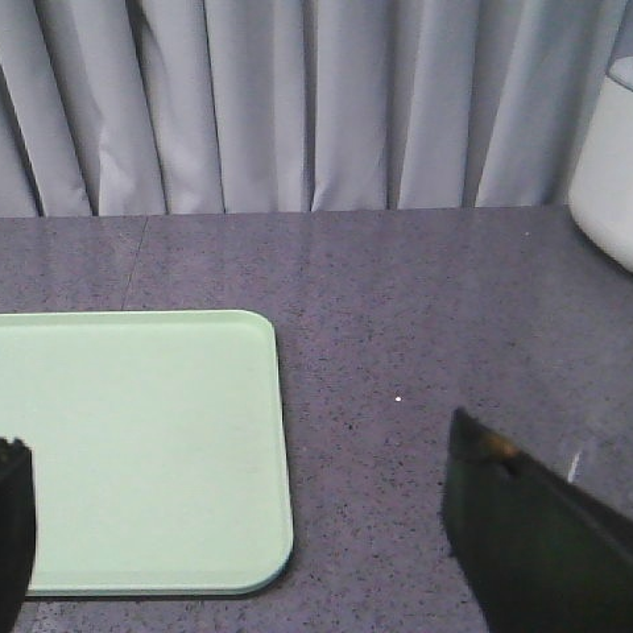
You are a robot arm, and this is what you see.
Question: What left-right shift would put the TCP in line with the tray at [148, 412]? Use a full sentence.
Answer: The side-to-side move that centers the gripper on the tray is 5.9 centimeters to the left.

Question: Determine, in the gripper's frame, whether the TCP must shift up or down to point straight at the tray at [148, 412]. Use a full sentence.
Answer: To aim directly at the tray at [148, 412], the end effector must shift, in its own frame, down.

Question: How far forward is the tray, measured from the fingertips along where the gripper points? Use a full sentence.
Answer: For the fingertips to be even with the tray, the arm must advance 31.5 centimeters.

